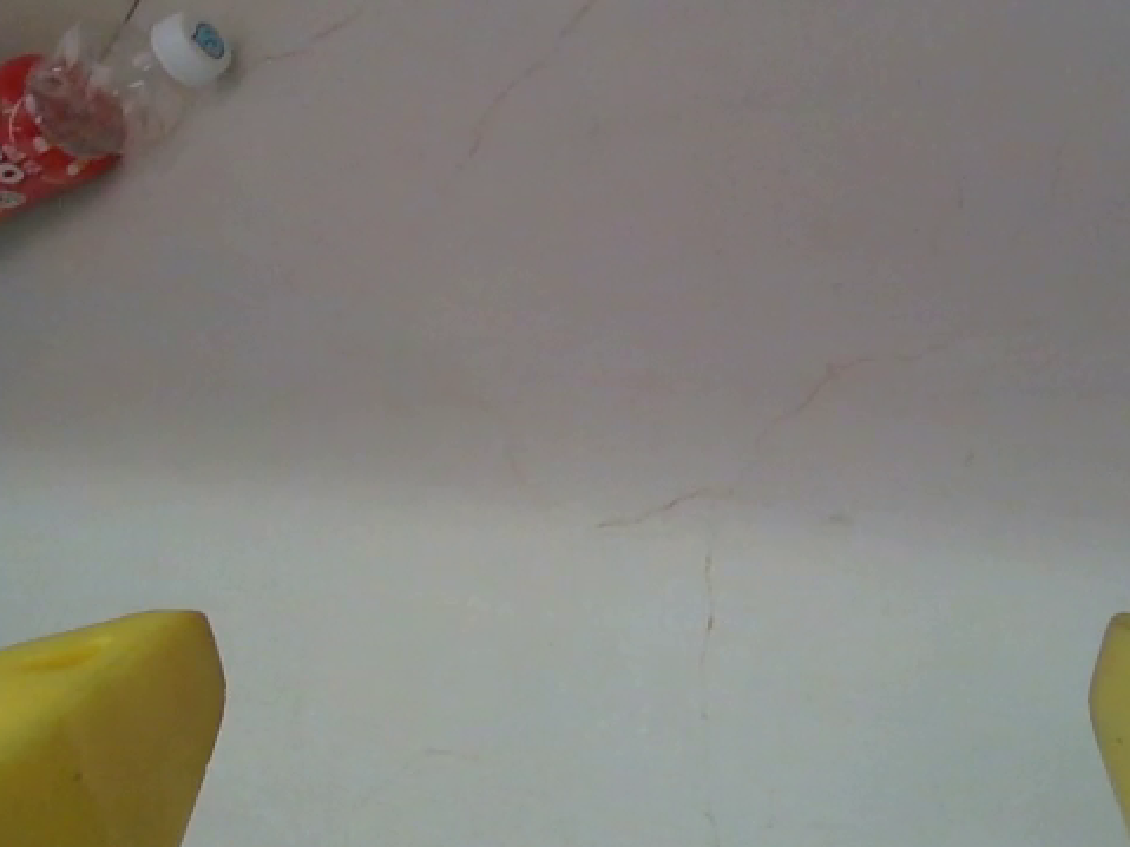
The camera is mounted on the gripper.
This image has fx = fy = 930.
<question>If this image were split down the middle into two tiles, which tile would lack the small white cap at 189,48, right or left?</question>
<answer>Right</answer>
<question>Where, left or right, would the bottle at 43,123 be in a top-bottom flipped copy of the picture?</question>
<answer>Left</answer>
